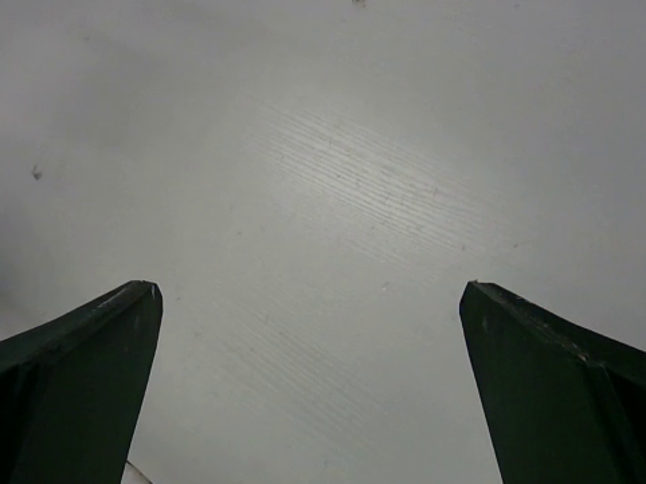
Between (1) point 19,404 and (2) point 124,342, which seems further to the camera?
(2) point 124,342

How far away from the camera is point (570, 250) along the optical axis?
372 millimetres

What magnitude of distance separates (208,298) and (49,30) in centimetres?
38.1

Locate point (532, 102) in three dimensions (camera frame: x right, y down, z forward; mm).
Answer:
(163, -109, 410)

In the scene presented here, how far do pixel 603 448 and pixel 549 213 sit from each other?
0.330m

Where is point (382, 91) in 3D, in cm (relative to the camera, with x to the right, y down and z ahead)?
(5.0, -12.8, 44.5)

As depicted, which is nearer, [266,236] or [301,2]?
[266,236]

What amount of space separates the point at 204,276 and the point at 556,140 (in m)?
0.294

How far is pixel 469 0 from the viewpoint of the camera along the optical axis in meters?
0.451

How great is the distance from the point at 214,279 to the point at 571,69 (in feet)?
1.077

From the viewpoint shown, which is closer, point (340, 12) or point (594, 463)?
point (594, 463)

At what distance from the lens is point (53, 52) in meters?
0.554

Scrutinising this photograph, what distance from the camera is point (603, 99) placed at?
397 mm

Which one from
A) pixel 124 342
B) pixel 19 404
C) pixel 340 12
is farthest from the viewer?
pixel 340 12

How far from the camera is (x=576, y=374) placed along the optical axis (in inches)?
3.42

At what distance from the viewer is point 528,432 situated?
10.7 cm

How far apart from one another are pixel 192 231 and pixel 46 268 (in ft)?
0.481

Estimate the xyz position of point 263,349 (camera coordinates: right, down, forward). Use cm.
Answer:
(-4.5, 8.1, 40.3)

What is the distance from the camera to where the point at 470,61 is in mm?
434

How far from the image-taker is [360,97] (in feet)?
1.469

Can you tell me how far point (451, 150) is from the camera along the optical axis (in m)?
0.414

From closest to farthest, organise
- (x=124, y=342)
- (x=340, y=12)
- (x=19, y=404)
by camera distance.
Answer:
(x=19, y=404) → (x=124, y=342) → (x=340, y=12)
